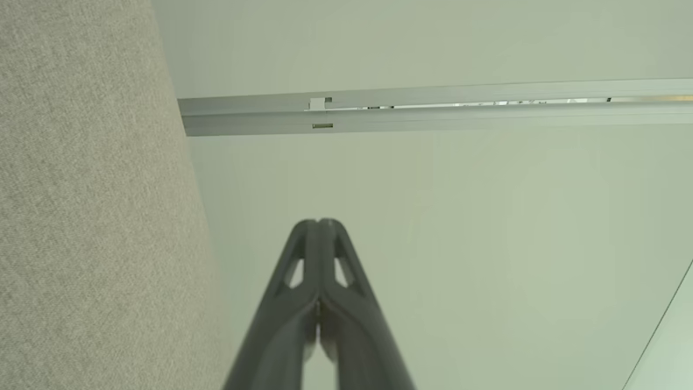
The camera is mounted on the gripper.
Say how far the surface at (564, 192) is from the surface at (102, 264). Give it in inches. Roughly is fine. Write numbers in words. -> thirty inches
Is the surface at (481, 54) less than 60 inches out from the lens? -> yep
How far away does the surface at (74, 278) sit from the point where this was shot in inches? Roughly is fine. Write numbers in words. -> eight inches
Which has more distance from the camera: the surface at (564, 192) or the surface at (102, 264)? -> the surface at (564, 192)
Say which is nearer to the lens: the surface at (325, 102) or the surface at (173, 350). -> the surface at (173, 350)
From the camera, how far is the surface at (556, 53) in inches? Roughly is fine. Write numbers in words. -> twenty-six inches
